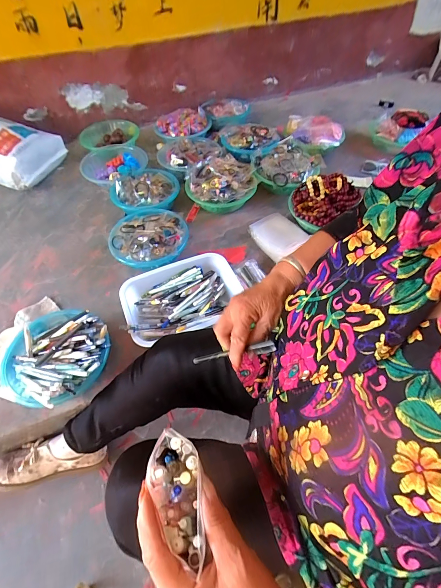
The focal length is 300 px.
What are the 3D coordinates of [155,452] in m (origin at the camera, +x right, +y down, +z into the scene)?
(-0.058, 0.142, 0.268)

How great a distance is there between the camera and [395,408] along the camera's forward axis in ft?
0.643

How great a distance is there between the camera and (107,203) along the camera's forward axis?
113.6 cm

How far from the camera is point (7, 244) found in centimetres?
97.8

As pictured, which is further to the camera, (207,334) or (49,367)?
(49,367)

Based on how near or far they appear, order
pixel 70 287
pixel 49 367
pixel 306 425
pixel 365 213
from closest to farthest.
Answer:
pixel 306 425, pixel 365 213, pixel 49 367, pixel 70 287

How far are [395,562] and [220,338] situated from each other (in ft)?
0.895

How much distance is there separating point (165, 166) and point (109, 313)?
631 mm

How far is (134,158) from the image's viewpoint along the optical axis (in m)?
1.196

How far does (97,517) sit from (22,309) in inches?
21.72

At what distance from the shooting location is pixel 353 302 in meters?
0.256

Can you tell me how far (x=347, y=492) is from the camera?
0.212m

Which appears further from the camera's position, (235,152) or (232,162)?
(235,152)

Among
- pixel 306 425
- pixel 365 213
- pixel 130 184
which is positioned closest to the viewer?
pixel 306 425

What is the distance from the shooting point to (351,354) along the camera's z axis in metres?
0.238

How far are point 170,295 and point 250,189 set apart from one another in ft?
1.558

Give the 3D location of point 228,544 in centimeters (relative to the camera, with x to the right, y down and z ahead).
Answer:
(0.6, 18.8, 22.5)

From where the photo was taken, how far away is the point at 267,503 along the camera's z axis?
1.169ft

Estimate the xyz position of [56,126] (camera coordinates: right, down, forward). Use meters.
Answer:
(-0.755, -0.771, 1.382)

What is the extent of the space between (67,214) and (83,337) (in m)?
0.659

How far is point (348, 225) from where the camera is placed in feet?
1.363

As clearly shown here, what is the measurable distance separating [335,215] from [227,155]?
1.465ft
